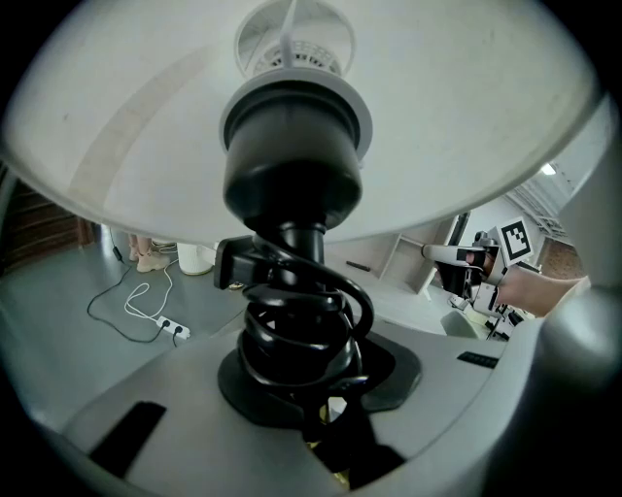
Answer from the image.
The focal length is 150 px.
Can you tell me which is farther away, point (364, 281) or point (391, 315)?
Point (364, 281)
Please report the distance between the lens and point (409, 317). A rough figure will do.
Approximately 57 cm
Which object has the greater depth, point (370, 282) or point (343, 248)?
Point (343, 248)
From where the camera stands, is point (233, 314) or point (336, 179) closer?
Point (336, 179)
